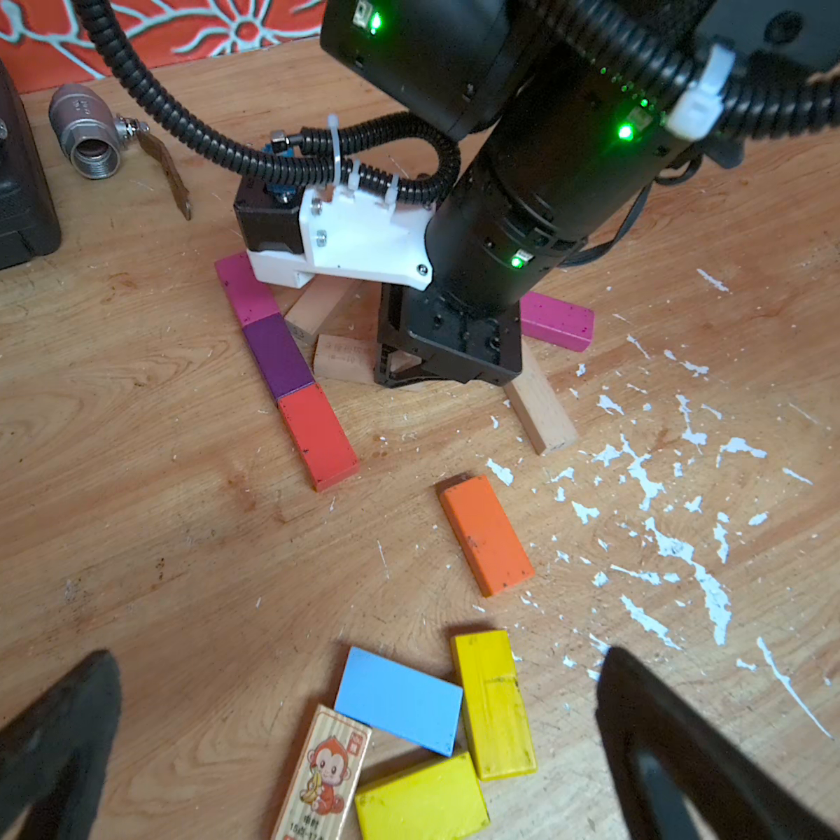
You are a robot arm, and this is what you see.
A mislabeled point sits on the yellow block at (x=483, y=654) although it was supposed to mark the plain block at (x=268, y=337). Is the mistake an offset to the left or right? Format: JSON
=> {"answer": "right"}
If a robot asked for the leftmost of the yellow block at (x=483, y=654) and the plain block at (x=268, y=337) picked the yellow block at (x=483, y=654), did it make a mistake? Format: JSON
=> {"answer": "yes"}
